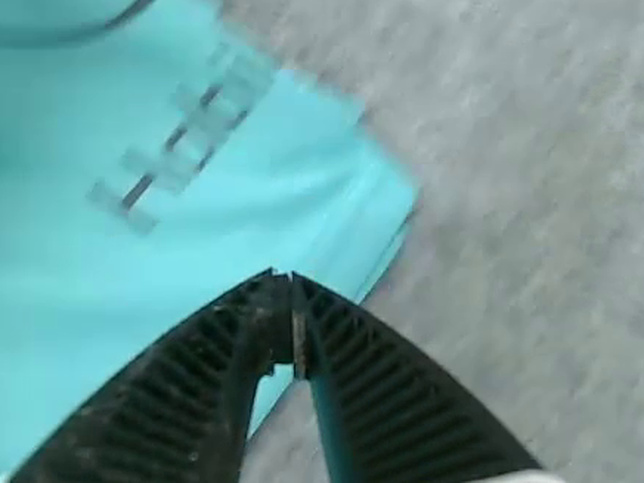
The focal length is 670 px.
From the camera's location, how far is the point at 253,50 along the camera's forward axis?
197 mm

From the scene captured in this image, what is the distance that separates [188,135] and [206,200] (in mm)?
19

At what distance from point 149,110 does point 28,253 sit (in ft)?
0.167

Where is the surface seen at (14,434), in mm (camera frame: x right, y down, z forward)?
(-82, 51, 185)

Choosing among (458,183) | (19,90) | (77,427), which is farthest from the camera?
(458,183)

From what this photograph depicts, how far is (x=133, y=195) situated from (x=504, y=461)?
135 mm

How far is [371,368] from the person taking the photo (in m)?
0.104

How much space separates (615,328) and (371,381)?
167 mm

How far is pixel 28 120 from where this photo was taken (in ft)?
0.594

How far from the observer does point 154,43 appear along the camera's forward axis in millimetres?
186

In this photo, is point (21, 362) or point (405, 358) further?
point (21, 362)

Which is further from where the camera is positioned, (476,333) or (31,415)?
(476,333)

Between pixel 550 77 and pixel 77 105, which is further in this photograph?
pixel 550 77

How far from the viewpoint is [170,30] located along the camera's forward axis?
0.614 ft

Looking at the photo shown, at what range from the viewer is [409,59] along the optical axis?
210 mm

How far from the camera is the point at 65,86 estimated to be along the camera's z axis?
182 millimetres

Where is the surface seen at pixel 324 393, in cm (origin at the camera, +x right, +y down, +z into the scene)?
(0.0, 2.3, 10.3)

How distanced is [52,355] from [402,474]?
130mm

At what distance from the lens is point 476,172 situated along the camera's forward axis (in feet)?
0.717

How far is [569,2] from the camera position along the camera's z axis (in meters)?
0.223

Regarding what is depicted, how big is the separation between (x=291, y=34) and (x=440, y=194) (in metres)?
0.069

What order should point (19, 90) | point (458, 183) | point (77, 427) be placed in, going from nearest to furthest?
point (77, 427) → point (19, 90) → point (458, 183)

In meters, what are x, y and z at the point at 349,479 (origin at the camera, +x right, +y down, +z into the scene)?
(0.004, 0.031, 0.089)
